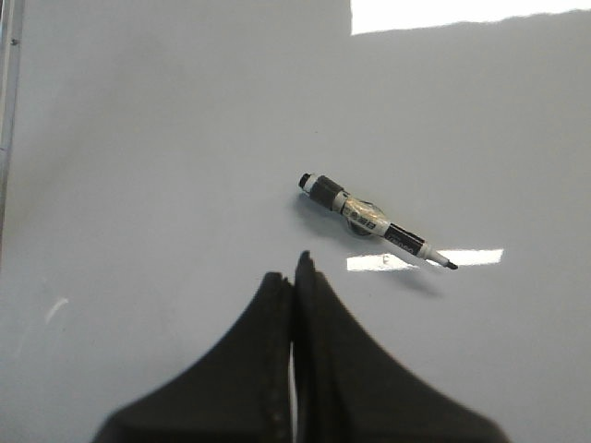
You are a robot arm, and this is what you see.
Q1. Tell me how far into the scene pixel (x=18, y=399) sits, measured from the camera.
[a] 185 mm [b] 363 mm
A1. [b] 363 mm

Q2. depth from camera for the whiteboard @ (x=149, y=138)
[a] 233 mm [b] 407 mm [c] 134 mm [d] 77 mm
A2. [b] 407 mm

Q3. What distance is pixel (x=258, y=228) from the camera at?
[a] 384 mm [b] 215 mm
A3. [a] 384 mm

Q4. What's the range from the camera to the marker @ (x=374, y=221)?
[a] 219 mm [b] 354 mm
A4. [b] 354 mm

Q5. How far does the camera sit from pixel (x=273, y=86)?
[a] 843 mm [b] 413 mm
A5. [b] 413 mm

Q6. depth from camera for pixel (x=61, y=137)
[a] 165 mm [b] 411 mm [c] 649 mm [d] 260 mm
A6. [b] 411 mm

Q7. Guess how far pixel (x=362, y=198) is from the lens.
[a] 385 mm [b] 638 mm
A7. [a] 385 mm

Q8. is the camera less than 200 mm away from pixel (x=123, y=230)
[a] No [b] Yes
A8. [a] No

